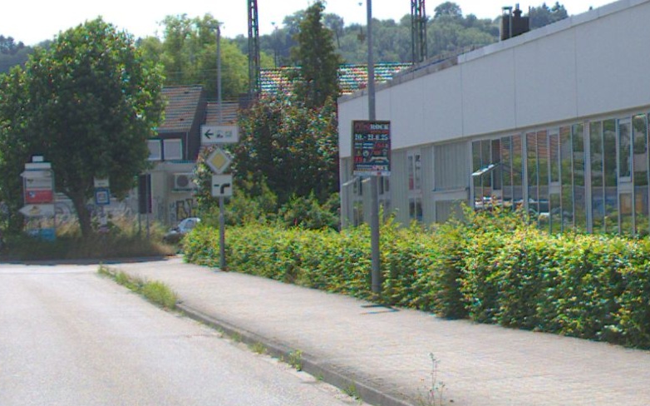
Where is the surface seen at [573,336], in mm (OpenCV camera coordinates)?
(2587, 1382, 29650)

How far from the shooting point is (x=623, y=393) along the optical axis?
2114cm

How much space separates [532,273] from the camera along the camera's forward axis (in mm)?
33622

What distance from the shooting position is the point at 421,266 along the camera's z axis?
144 feet

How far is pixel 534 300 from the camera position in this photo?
33.4 meters

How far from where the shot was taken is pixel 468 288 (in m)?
37.0

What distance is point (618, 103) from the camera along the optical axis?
41991 millimetres

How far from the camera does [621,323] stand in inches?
1130

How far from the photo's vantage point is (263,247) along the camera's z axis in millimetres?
73702

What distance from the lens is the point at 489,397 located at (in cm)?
2170
